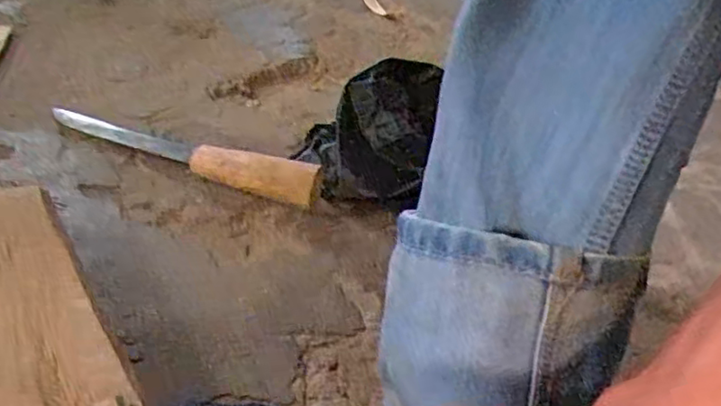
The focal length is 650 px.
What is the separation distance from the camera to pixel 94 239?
0.564m

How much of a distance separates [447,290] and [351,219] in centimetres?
33.0

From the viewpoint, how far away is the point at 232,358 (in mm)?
478

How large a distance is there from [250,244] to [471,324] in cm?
32.4

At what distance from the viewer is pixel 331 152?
671 mm

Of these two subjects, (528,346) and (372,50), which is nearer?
(528,346)

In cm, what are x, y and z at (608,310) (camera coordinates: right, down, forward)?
(11.7, 5.1, 30.8)

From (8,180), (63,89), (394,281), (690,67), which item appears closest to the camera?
(690,67)

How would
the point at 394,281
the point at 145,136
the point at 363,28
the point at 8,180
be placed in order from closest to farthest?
the point at 394,281 < the point at 8,180 < the point at 145,136 < the point at 363,28

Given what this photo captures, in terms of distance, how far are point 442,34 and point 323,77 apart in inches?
13.70

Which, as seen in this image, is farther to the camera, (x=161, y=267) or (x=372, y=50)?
(x=372, y=50)

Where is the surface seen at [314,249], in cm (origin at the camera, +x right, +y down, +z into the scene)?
(-4.2, 4.2, 59.5)

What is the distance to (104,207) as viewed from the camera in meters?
0.607

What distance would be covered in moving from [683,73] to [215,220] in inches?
16.95

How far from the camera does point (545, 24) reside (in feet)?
1.008

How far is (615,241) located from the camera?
0.299 meters

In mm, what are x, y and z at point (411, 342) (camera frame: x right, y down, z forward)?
(25, 69, 322)

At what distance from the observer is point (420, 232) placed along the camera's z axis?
31.4 cm

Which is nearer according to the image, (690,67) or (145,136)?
(690,67)

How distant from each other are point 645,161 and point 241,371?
30.7 centimetres

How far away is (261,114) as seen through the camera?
0.798m

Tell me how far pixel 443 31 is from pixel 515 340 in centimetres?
95.1

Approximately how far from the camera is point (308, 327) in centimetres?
50.5
